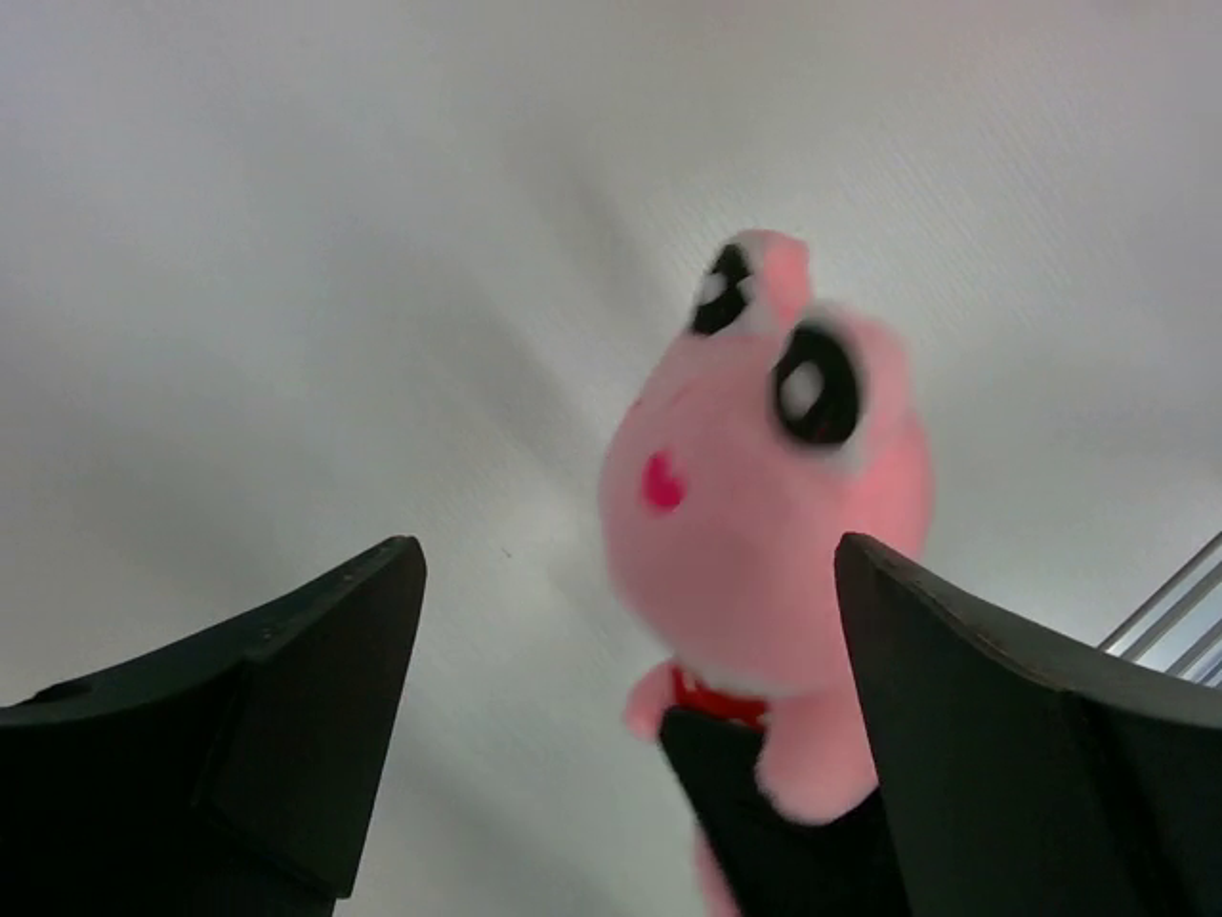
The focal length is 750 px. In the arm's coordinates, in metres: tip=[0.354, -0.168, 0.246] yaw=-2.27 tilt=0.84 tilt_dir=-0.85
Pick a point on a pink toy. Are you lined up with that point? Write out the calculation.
Pink toy: at (770, 440)
Spot straight below the gripper: (558, 479)
Gap right in the picture ≈ 0.040 m
Gap up in the picture ≈ 0.022 m
Picture right, in the arm's axes = (cos(yaw), sin(yaw)) = (cos(-2.27), sin(-2.27)) = (-0.644, -0.765)
Picture up, in the arm's axes = (-sin(yaw), cos(yaw)) = (0.765, -0.644)
Move = gap right × picture right + gap up × picture up = 0.040 × (-0.644, -0.765) + 0.022 × (0.765, -0.644) = (-0.009, -0.045) m
New position = tip + move = (0.354, -0.168) + (-0.009, -0.045) = (0.345, -0.213) m
Length of the move = √((-0.009)² + (-0.045)²) = 0.046 m
Lined up (within 0.02 m)? 0.046 ≥ 0.02, so no
